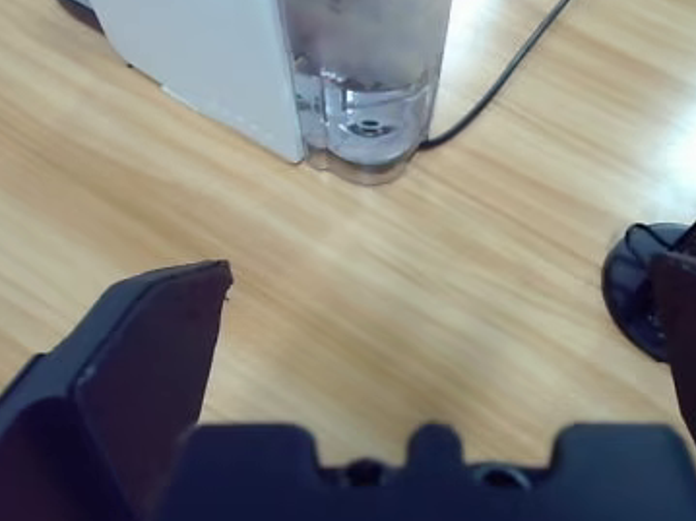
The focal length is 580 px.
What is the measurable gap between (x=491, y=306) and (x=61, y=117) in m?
0.339

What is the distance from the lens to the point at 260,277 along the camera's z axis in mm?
392

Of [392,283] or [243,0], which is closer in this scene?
[243,0]

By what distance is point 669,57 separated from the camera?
1.585 ft

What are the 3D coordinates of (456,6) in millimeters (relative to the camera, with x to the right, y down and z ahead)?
(96, -224, 513)

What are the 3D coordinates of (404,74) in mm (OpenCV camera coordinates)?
(33, -107, 338)

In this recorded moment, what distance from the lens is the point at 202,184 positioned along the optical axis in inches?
16.83

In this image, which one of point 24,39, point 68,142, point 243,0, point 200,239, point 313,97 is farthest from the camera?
point 24,39

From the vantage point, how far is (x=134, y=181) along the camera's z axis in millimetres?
430

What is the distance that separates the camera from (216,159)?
43.8 cm

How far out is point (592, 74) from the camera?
47.4 centimetres

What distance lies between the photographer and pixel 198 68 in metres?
0.410

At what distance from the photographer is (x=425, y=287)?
1.262 ft

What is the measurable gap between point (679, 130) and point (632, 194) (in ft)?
0.271

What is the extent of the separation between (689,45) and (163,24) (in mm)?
432

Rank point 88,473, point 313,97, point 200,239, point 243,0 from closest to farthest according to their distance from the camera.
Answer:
point 88,473 < point 243,0 < point 313,97 < point 200,239

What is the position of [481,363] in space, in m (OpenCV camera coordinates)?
(0.085, 0.066, 0.358)

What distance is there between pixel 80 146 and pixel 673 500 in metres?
0.466

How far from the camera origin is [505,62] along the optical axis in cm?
48.1

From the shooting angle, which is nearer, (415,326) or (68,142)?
(415,326)

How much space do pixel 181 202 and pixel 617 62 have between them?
374mm

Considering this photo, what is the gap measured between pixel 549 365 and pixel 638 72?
28.5 centimetres

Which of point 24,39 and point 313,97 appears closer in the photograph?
point 313,97
